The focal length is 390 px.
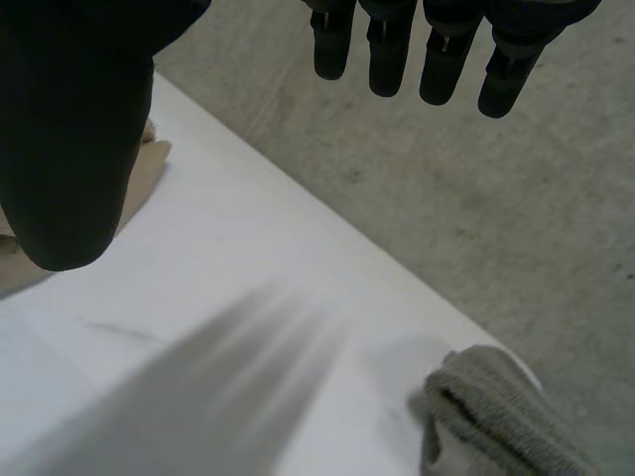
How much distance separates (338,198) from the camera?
2.311 ft

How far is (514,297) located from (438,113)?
32.6 centimetres

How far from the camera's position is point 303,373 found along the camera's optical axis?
0.298 m

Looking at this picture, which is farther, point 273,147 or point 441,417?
point 273,147

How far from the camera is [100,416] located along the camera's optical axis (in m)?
0.187

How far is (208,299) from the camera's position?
30.4 cm

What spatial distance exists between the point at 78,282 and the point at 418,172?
0.536 meters

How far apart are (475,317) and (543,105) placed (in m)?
0.353

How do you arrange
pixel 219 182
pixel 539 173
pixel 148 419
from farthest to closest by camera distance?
pixel 539 173 > pixel 219 182 > pixel 148 419

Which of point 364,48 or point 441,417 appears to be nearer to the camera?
point 441,417

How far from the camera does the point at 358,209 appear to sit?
69.7 centimetres

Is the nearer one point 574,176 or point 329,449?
point 329,449

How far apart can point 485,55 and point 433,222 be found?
26.9cm

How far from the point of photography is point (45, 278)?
232 mm

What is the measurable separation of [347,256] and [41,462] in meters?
0.440

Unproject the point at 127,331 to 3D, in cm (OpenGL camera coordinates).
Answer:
(-11.3, -5.9, -23.5)

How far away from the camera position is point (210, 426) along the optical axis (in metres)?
0.217

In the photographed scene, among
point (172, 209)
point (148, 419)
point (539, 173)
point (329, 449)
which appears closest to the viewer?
point (148, 419)

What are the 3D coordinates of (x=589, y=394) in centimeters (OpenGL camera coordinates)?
(45.2, -26.2, -63.5)

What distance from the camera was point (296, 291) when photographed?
39.3 cm

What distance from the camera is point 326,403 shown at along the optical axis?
28.6 cm

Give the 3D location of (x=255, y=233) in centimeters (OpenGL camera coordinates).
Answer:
(-6.6, 0.1, -44.5)

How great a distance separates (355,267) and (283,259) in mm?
147
